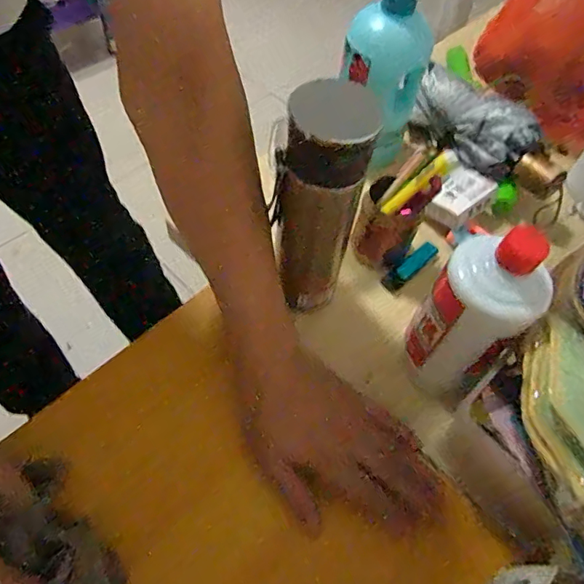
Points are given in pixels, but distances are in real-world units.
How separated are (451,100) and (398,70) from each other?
0.489ft

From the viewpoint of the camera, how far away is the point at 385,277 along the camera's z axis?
0.517 m

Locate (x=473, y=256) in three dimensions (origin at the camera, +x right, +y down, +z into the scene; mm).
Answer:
(135, -27, 351)

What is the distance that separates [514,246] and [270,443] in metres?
0.255

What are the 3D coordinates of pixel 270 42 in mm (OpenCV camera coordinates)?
(-26, -305, 556)

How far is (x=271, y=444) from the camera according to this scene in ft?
1.386

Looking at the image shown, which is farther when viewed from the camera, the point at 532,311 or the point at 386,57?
the point at 386,57

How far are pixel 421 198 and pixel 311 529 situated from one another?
0.299 metres

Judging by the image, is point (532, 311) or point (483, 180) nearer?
point (532, 311)

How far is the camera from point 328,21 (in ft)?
1.713

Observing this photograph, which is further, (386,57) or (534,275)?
(386,57)

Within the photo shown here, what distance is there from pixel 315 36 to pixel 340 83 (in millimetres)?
78

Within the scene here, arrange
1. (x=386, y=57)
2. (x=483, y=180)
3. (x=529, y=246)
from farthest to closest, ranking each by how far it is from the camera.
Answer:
(x=483, y=180) > (x=386, y=57) > (x=529, y=246)

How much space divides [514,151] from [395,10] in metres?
0.216

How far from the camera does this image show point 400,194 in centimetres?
44.5

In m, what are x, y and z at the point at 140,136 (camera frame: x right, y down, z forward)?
(-0.116, -0.120, 0.357)

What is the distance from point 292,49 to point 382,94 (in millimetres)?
139

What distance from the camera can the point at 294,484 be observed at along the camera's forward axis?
413 millimetres

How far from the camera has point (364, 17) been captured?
480 millimetres

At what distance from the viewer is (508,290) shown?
34.4 centimetres

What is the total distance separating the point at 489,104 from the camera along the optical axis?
559mm

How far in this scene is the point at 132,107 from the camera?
1.131 feet

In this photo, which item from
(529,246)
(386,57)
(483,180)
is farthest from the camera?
(483,180)
